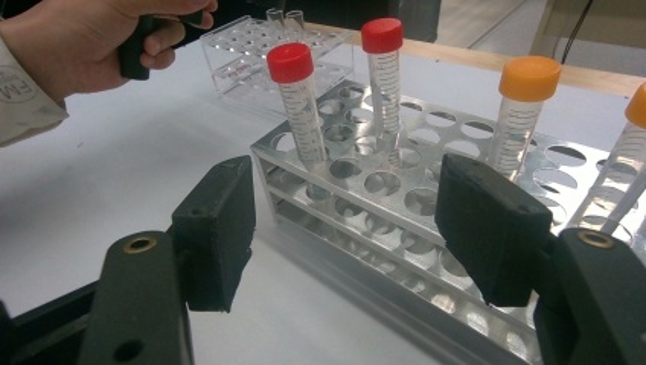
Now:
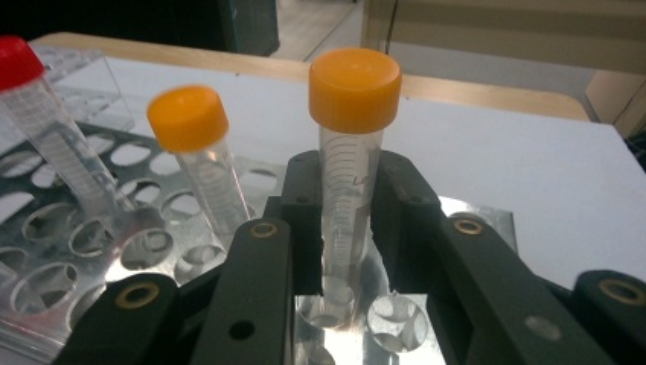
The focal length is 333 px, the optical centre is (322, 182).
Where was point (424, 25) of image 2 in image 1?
[629, 19]
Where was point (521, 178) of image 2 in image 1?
out of view
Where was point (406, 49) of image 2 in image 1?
[592, 49]
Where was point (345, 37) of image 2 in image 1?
[510, 32]
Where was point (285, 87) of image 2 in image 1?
[485, 76]
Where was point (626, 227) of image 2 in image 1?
out of view
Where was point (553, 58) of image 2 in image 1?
out of view
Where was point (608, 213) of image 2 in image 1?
out of view
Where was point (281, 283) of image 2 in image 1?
on the gripper
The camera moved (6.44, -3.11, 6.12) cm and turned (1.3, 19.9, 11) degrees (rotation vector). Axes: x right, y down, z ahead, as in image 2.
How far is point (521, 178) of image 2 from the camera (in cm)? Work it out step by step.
Match in image 1: out of view, so can't triangulate
Estimated depth ≈ 26.3 cm
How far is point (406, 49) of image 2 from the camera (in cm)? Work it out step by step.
Match in image 1: (592, 49)
Lens distortion: small
Without the rotation = (592, 49) rotated by (-1.3, -19.9, -11) degrees = (414, 49)
Shift in x = 414 - 406 = 8 px, too small to triangulate
Estimated depth ≈ 151.7 cm
